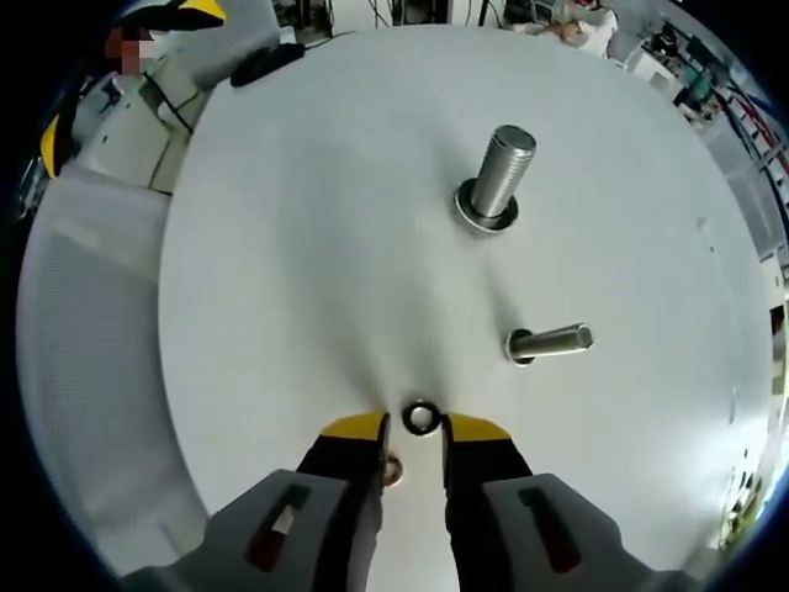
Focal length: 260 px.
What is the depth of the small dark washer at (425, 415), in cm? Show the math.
True size ≈ 1.9 cm
Edge pixels: (404, 426), (438, 409)
Apparent size = √((438 − 404)² + (426 − 409)²) = 38 px
Depth = focal length × true size ÷ apparent size = 260 × 1.9 ÷ 38 = 13.0 cm
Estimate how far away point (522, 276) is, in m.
0.140
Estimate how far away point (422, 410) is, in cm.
12.5
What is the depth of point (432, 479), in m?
0.116
